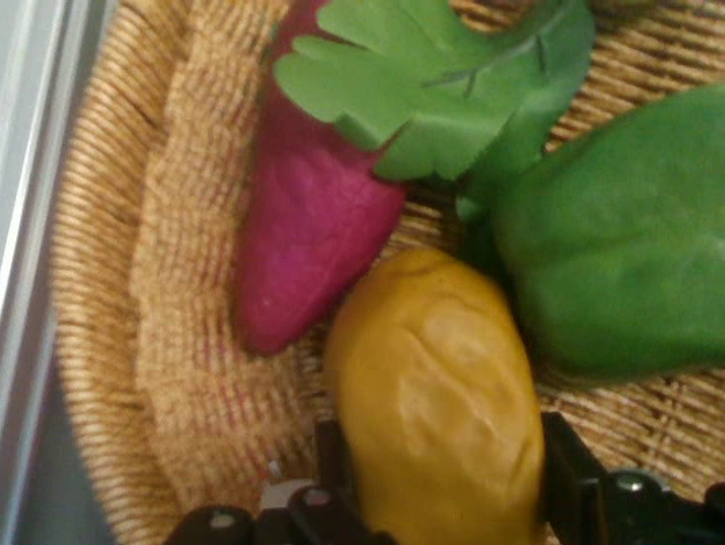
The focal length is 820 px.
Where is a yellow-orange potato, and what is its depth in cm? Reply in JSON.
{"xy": [440, 408], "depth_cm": 16.7}
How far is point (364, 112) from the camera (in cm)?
20.1
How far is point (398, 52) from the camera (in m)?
0.218
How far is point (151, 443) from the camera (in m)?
0.213
